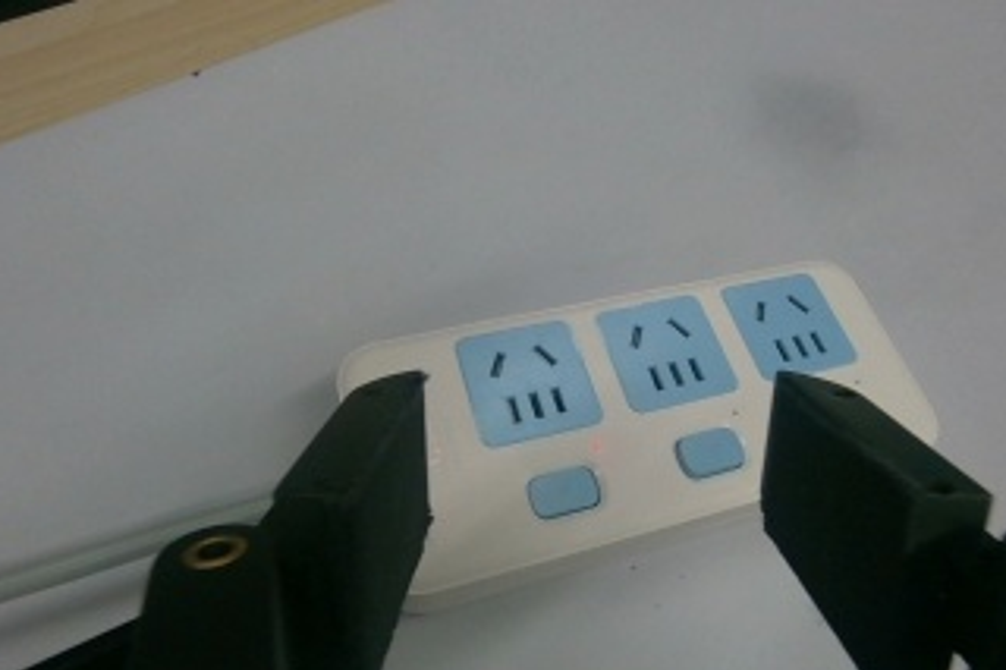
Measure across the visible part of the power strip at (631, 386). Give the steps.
Physical size ≈ 7.0 cm
Endpoints: (605, 299), (676, 530)
Size in the image = √((676 − 605)² + (530 − 299)²) = 242 px
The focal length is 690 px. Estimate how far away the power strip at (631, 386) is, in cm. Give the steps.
Distance from the camera = focal length × physical size ÷ size in the image = 690 × 7.0 ÷ 242 = 20.0 cm
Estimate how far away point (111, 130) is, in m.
0.248
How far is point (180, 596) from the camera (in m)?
0.060
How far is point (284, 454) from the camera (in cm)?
20.2
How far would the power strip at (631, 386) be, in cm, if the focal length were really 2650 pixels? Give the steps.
Distance from the camera = focal length × physical size ÷ size in the image = 2650 × 7.0 ÷ 242 = 76.7 cm
